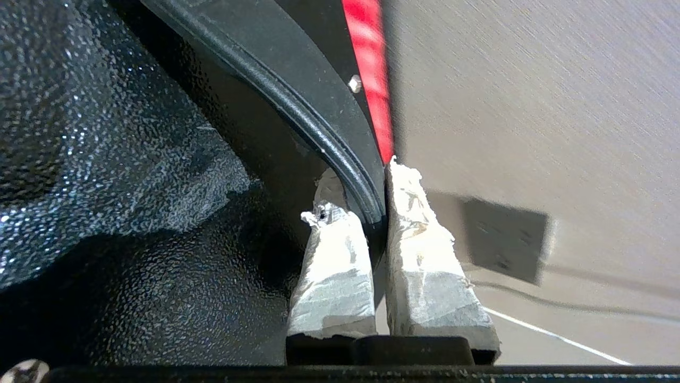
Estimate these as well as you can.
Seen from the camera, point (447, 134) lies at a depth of 0.314 m.
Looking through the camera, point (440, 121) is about 0.303 m away.
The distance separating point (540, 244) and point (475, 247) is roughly 0.080 m.
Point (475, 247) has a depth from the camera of 0.450 m.
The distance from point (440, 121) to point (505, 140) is 0.056 m.
